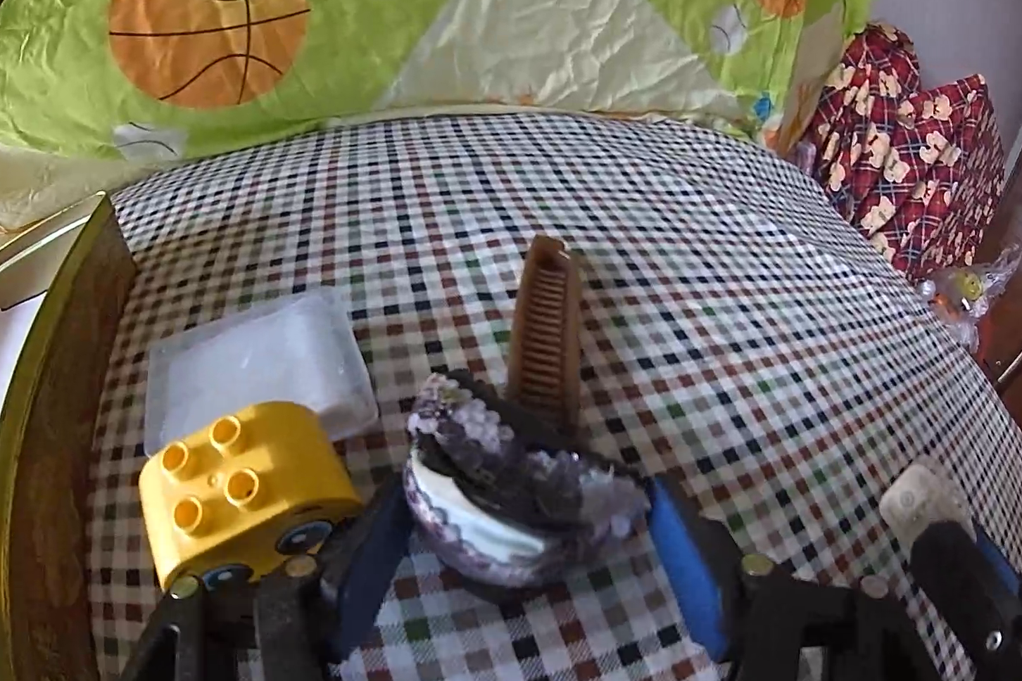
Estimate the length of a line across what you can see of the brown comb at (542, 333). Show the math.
Real size ~ 2.5 cm
Endpoints: (511, 331), (578, 336)
Apparent size = sqrt((578 - 511)**2 + (336 - 331)**2) = 67 px
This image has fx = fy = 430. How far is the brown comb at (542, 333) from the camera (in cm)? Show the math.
Distance = focal length * real size / apparent size = 430 * 2.5 / 67 = 16.0 cm
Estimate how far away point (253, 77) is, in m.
0.204
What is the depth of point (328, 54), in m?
0.221
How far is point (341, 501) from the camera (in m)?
0.092
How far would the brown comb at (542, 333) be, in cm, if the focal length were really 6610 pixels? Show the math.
Distance = focal length * real size / apparent size = 6610 * 2.5 / 67 = 246.6 cm
